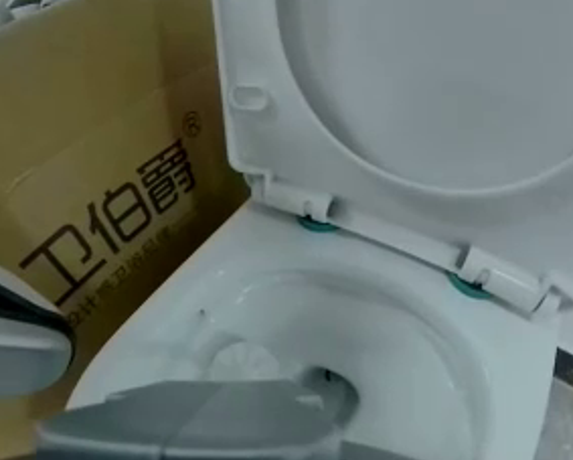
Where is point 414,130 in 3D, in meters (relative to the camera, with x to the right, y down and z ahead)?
(0.099, -0.077, 0.236)

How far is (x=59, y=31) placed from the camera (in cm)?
20.6

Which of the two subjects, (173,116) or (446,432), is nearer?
(446,432)

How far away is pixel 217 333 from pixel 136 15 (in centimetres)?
35.9

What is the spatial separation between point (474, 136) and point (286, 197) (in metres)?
0.176

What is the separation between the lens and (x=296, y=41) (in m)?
0.236

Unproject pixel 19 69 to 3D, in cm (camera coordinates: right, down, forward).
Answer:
(-21.2, -14.7, 18.6)

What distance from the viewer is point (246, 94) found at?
10.82 inches

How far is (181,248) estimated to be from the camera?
1.418 feet

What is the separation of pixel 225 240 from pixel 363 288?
0.157m

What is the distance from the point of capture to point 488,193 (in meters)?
0.209

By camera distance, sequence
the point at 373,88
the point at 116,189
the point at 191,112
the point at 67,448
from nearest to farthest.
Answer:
1. the point at 67,448
2. the point at 373,88
3. the point at 116,189
4. the point at 191,112

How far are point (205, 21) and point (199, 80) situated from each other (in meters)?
0.074

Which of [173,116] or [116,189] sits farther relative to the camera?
[173,116]

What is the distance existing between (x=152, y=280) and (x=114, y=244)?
9.0cm

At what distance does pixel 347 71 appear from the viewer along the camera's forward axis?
0.782ft

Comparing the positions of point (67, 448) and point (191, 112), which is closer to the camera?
point (67, 448)

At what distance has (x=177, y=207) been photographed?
1.327ft

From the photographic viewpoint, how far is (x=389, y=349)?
32.7cm

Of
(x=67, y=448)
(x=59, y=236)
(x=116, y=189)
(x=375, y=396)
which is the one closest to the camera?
(x=67, y=448)

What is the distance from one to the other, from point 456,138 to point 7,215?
0.382m

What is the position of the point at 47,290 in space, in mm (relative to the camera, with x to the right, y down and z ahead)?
(-258, 59, 263)

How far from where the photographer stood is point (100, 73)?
0.258 metres
